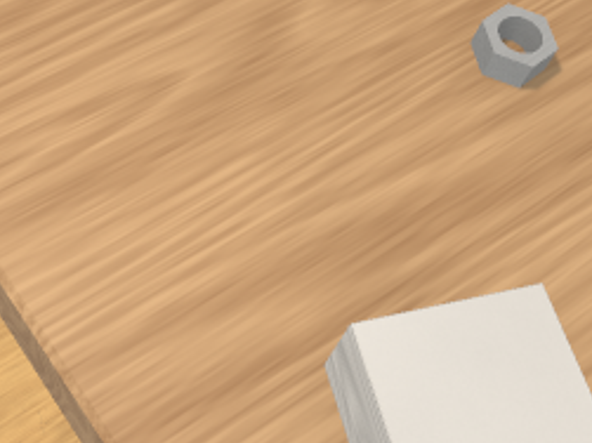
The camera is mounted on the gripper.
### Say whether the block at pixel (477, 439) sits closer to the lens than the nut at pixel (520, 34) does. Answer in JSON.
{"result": true}

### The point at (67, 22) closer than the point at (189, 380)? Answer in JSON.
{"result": false}

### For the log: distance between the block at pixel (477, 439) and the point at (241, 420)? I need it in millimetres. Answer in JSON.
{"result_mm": 52}

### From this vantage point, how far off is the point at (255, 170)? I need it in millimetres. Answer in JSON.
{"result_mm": 252}

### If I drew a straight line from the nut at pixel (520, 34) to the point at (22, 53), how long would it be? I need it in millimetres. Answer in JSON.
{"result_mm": 138}

